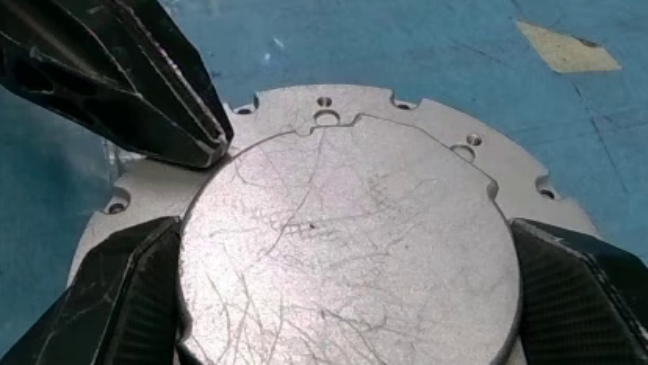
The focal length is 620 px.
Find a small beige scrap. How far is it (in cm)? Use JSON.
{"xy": [568, 54], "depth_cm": 20.0}
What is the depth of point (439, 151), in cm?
10.8
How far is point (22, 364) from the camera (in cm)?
6.6
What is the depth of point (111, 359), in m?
0.068
